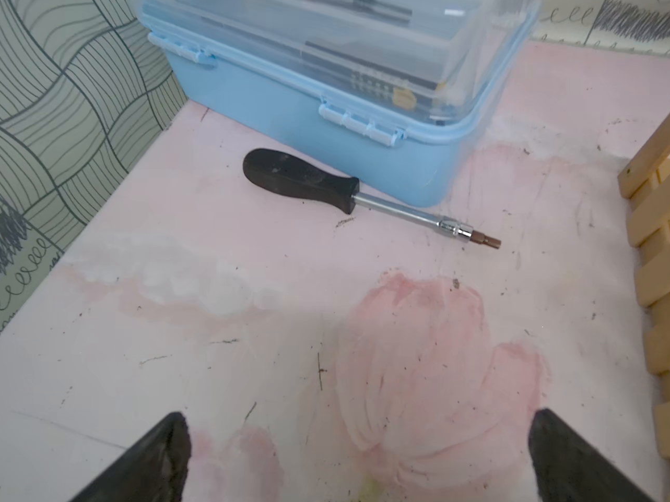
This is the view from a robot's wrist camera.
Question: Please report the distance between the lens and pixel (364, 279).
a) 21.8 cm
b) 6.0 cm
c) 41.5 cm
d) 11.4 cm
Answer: a

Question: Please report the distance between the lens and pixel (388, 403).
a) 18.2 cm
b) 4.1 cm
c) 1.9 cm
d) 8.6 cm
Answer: a

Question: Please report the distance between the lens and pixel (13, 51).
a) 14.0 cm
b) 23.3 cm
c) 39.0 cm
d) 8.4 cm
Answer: b

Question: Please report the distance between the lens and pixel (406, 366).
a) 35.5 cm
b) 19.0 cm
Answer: b

